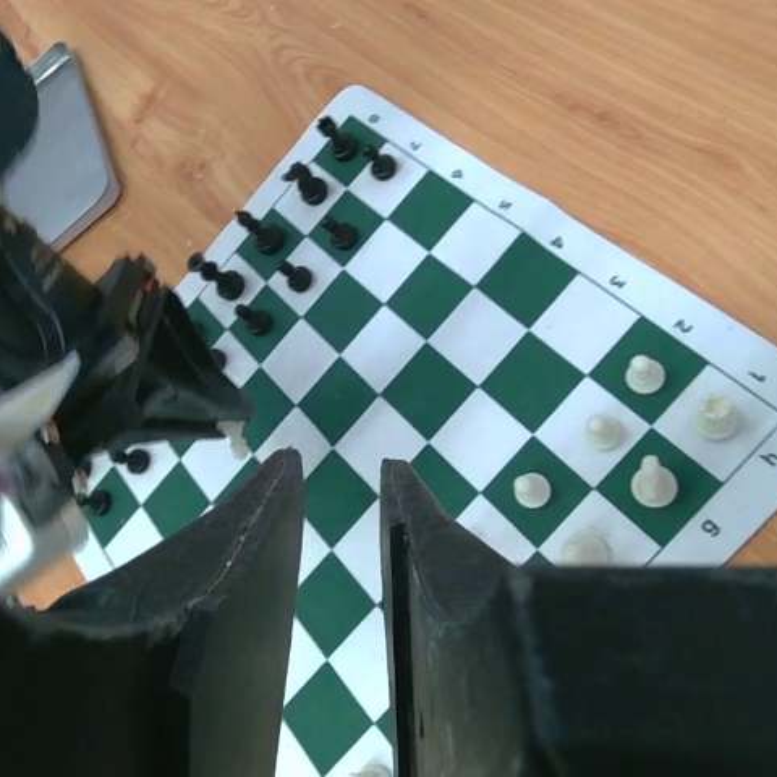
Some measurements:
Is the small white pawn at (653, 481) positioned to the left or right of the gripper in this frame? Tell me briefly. Easy: right.
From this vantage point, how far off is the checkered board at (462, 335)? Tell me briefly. Roughly 35.6 centimeters from the viewpoint.
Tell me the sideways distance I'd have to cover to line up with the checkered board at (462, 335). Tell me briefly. For the checkered board at (462, 335): 5.4 centimeters right.
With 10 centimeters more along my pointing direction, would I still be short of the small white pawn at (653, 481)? No
